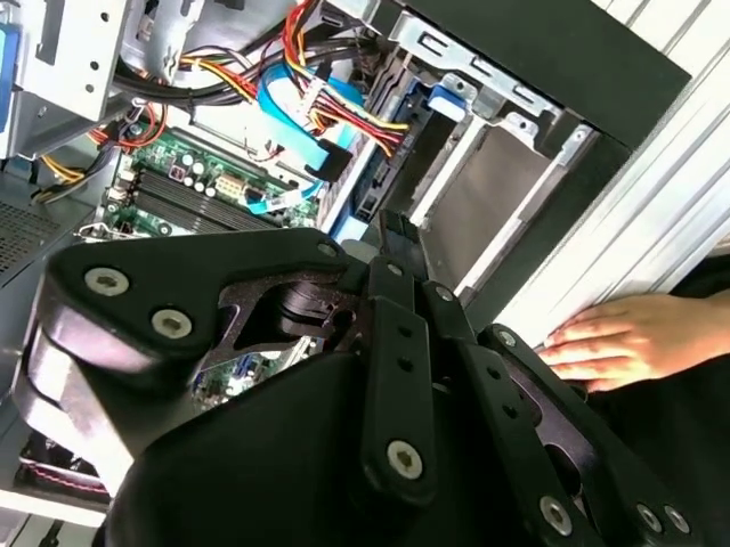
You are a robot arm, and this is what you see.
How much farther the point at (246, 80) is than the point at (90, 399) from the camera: 22 centimetres.
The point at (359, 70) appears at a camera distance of 31 centimetres.
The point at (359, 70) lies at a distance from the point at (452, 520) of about 30 centimetres.
